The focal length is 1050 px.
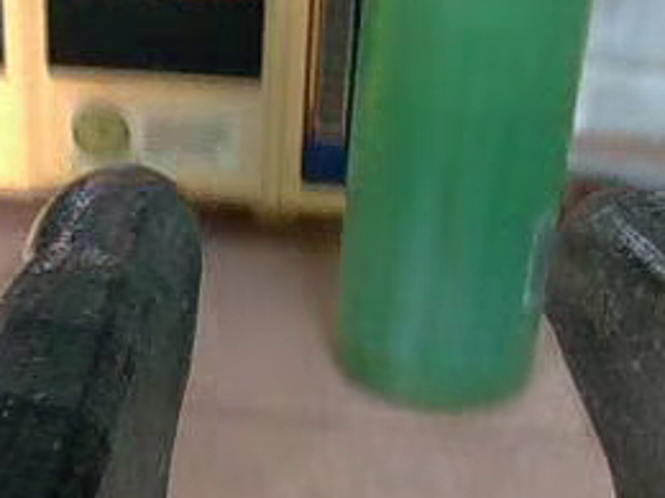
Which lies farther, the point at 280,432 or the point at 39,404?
the point at 280,432

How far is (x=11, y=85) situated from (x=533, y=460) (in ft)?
0.645

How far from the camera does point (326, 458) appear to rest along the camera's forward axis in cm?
26.5

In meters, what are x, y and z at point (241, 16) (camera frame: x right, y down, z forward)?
(-0.028, -0.073, 0.316)

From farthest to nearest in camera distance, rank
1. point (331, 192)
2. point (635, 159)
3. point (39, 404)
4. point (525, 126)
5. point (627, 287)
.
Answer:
point (635, 159), point (331, 192), point (525, 126), point (627, 287), point (39, 404)

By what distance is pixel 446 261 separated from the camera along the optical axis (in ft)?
0.876

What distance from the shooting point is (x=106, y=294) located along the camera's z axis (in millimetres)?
75

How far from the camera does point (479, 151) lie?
25.4 cm

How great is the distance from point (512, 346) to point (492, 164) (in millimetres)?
55

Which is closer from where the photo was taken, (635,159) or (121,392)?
(121,392)

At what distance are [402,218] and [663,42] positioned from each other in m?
0.292

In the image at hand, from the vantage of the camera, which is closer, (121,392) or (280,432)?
(121,392)

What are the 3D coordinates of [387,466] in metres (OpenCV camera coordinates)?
(0.014, 0.054, 0.264)

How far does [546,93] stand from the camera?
0.252m

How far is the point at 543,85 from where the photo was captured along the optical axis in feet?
0.824

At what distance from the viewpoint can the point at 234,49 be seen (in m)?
0.321

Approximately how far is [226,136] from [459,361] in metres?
0.109

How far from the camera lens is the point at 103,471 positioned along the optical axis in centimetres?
6.3

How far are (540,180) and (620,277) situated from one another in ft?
0.588

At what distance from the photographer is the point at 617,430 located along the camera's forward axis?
0.092 meters

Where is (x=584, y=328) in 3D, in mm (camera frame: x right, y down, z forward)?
(24, 7, 99)

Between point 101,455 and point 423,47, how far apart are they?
195mm

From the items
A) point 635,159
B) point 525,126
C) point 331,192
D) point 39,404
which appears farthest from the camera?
point 635,159
